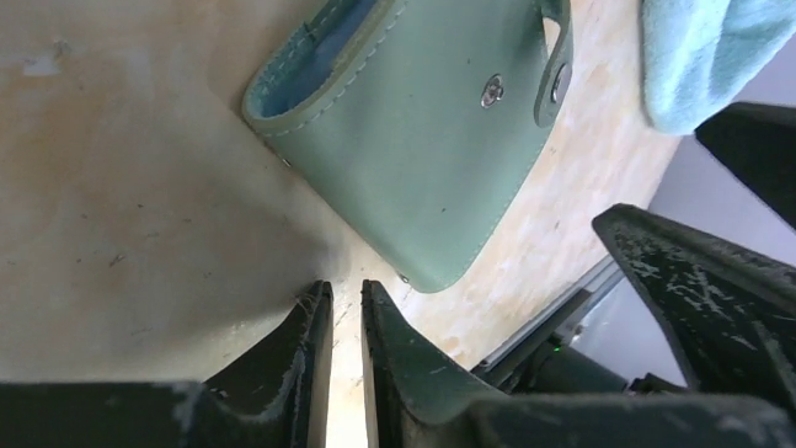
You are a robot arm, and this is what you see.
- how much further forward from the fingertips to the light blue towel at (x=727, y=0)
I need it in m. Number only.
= 0.197
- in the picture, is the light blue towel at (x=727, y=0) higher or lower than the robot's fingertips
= higher
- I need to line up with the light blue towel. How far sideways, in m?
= 0.210 to the right
